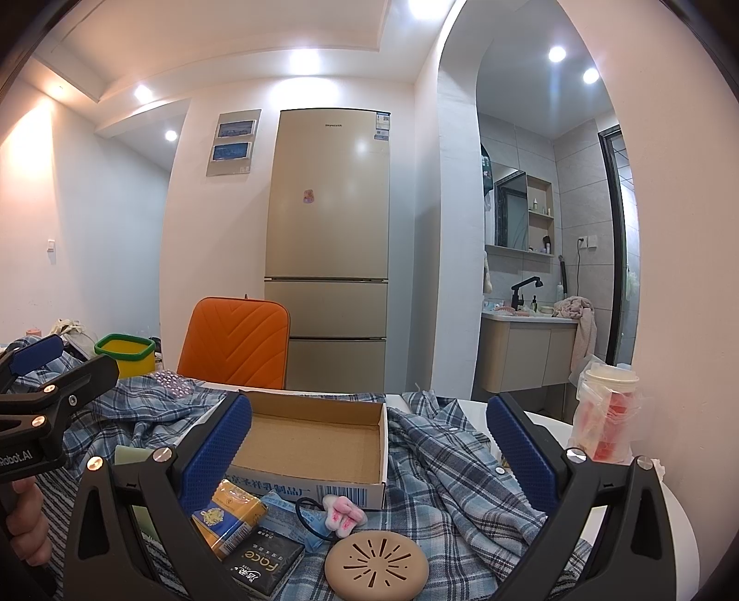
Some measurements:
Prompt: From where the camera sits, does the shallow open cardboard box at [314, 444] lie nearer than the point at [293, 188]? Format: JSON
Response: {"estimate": true}

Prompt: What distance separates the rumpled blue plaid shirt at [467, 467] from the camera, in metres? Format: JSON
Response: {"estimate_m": 0.27}

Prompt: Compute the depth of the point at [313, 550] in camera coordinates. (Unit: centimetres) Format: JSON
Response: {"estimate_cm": 17}

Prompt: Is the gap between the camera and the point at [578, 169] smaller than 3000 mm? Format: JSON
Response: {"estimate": true}

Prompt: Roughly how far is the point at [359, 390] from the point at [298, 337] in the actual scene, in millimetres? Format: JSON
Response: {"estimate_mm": 351}

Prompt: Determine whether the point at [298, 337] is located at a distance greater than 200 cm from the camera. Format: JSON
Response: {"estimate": false}

